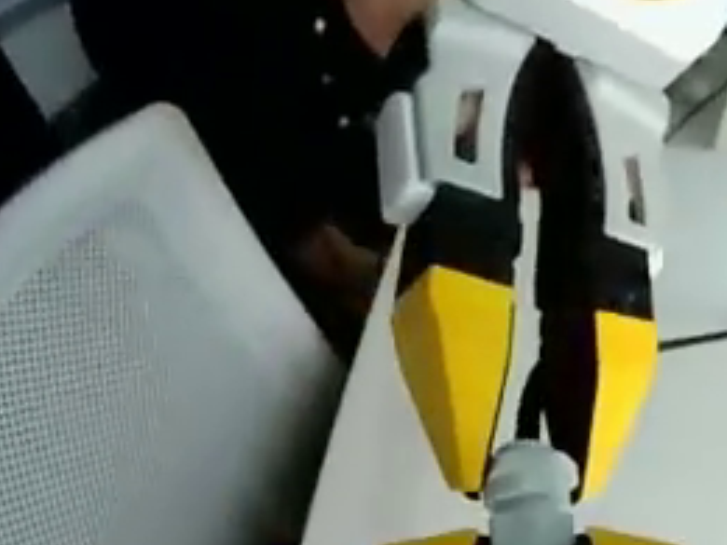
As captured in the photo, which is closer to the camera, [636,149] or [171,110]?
[636,149]

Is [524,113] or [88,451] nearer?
[524,113]

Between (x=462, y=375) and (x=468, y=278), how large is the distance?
21 millimetres

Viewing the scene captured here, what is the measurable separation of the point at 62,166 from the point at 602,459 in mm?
254

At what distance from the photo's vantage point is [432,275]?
0.410 feet

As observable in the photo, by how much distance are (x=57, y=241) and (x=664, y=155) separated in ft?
1.666

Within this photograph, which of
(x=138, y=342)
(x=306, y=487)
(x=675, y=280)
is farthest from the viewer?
(x=675, y=280)

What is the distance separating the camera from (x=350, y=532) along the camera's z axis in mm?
268

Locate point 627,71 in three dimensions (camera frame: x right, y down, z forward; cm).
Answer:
(7.5, -5.9, 15.3)

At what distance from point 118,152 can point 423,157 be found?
19.6 cm

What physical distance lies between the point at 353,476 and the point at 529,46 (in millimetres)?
225

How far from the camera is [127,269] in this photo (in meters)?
0.285

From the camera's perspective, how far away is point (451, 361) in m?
0.121

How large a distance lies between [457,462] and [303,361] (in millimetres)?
259

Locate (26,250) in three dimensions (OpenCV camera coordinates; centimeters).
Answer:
(-15.6, -0.8, 23.9)

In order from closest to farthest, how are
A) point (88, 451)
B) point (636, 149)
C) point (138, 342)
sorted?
point (636, 149) → point (88, 451) → point (138, 342)

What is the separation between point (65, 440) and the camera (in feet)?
0.793

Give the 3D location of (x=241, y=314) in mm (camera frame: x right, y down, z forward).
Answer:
(-72, 25, 344)

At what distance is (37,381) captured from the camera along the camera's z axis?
0.237 meters

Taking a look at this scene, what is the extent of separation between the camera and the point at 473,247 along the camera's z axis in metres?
0.129

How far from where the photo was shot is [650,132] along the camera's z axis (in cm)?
15.5

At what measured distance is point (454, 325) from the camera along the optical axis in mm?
123

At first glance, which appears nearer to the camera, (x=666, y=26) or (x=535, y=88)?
(x=666, y=26)
